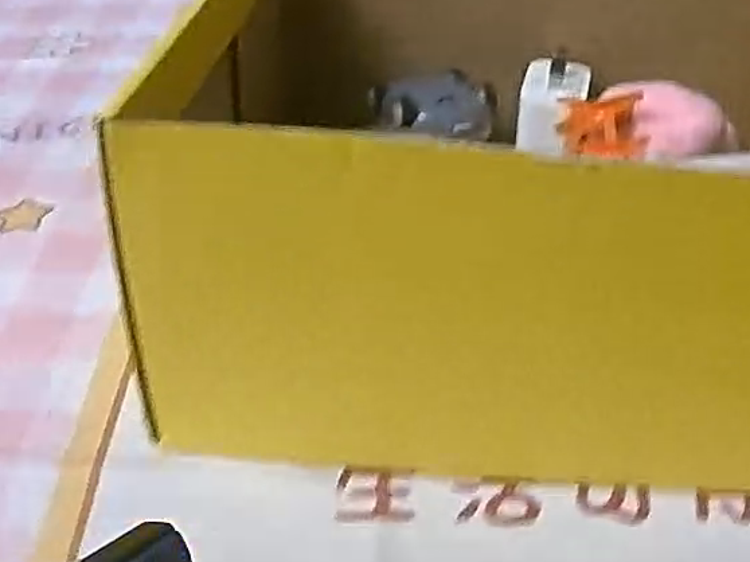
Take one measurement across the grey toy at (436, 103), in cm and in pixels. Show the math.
Actual size ≈ 5.4 cm
Edges: (372, 98), (495, 108)
Size in the image = sqrt((495 - 372)^2 + (108 - 98)^2) = 123 px
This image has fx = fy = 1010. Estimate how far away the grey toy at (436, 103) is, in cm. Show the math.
Depth = focal length * actual size / size in the image = 1010 * 5.4 / 123 = 44.3 cm
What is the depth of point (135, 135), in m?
0.238
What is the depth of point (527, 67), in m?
0.447
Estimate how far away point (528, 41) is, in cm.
44.1
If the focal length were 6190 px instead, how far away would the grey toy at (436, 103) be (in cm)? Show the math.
Depth = focal length * actual size / size in the image = 6190 * 5.4 / 123 = 271.8 cm
